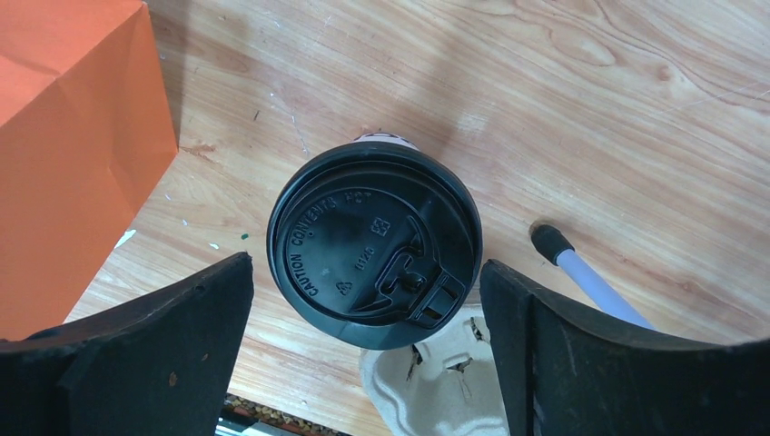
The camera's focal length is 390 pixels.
### I need the distance from the fingertips to the orange paper bag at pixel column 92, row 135.
Right now, the orange paper bag is 0.136 metres from the gripper tips.

### How far forward, along the gripper's axis, is the black lid at pixel column 375, row 227 from the tips of the jaws?
To be level with the black lid at pixel column 375, row 227, the gripper must still advance 0.010 metres.

### Is the black lid at pixel column 375, row 227 left or right of the gripper, and by how much?
The off-center distance of the black lid at pixel column 375, row 227 from the gripper centerline is 0.004 metres to the right.

